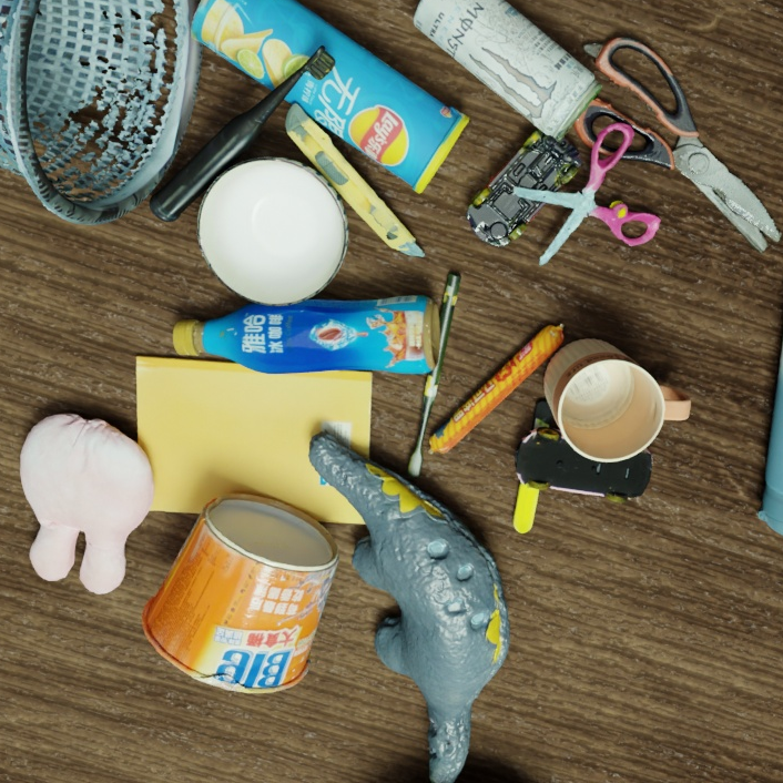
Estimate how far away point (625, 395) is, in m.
0.797
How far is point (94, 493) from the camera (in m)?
0.868
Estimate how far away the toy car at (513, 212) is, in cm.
83.1
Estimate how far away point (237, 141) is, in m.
0.773
